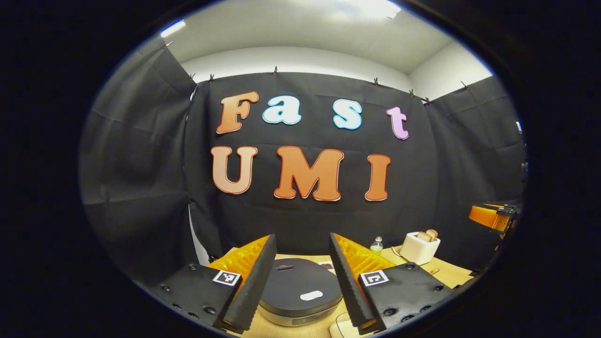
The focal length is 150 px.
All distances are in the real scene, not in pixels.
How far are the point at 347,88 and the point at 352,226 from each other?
983 millimetres

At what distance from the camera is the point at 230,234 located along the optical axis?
83.9cm

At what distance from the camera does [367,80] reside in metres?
0.874

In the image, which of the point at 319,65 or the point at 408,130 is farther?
the point at 319,65

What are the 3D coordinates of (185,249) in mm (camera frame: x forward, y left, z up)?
(683, 789, -612)

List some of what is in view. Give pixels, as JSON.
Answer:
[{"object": "small clear bottle", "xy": [375, 244]}, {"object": "white toaster", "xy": [418, 247]}, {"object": "light wooden table", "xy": [446, 274]}, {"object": "round dark-lidded rice cooker", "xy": [300, 295]}]

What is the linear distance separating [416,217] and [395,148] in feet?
1.762

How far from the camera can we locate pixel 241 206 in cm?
81.3

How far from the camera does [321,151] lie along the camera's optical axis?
0.797 meters

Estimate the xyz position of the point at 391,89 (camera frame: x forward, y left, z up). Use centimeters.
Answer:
(77.6, -67.9, 67.6)

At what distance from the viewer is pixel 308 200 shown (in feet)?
2.562

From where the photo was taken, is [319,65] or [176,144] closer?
[176,144]

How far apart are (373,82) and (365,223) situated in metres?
1.161

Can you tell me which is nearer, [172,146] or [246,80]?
[172,146]

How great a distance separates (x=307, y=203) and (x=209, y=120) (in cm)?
88.7

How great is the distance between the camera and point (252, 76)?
2.769 feet

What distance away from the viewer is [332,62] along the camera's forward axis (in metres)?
0.885

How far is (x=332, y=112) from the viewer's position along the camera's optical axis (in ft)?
2.669
